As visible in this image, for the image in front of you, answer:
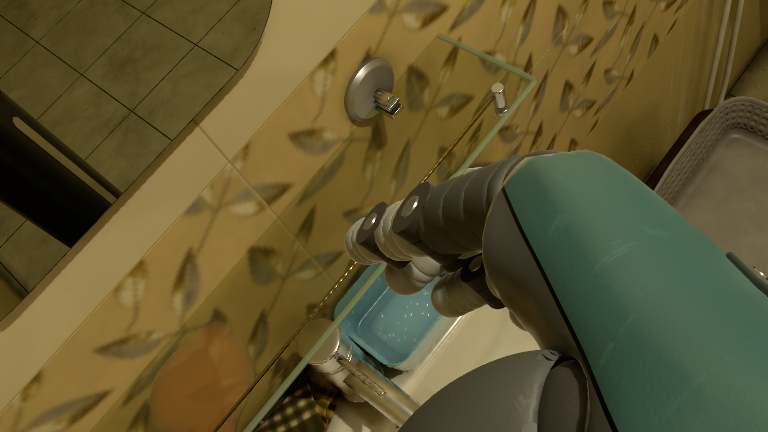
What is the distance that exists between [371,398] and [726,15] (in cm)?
99.2

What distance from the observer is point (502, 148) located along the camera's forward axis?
0.979m

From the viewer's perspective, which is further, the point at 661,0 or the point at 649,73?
the point at 649,73

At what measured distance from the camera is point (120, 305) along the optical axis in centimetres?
58.6

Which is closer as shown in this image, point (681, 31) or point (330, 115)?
point (330, 115)

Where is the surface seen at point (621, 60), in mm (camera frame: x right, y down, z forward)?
(372, -244, 1148)

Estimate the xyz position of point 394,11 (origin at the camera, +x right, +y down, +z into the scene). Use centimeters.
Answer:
(0.9, -18.5, 66.3)

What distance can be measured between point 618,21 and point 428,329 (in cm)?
54.7

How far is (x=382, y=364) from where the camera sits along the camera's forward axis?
0.847 meters

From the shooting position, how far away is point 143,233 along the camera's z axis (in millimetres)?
566

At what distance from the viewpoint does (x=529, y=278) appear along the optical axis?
116 mm

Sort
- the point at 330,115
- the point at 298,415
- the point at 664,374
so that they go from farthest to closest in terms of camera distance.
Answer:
the point at 298,415
the point at 330,115
the point at 664,374

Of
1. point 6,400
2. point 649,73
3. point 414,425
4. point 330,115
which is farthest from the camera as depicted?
point 649,73

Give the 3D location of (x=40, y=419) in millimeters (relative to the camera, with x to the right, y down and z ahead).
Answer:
(-272, 161, 581)

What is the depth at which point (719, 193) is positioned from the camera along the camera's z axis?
1185 millimetres

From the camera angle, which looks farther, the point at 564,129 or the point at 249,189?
the point at 564,129

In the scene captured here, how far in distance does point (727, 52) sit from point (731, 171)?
53.2 cm

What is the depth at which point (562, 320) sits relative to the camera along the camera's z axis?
0.341 feet

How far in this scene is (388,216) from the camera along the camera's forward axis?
19.5 cm

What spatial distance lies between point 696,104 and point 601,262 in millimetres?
1680

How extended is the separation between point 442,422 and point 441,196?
0.245 feet

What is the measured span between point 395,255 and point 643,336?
0.371 ft

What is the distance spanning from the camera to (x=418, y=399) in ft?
2.802
